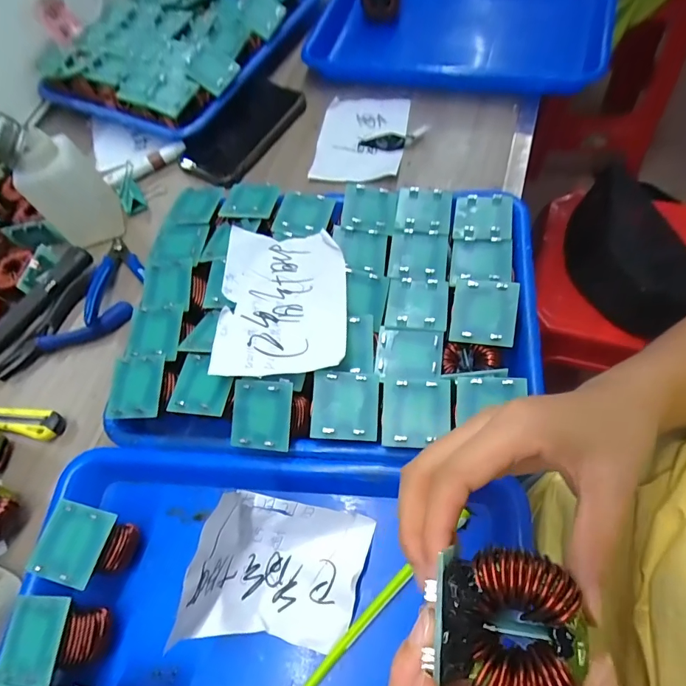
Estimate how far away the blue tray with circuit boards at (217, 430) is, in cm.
33.8
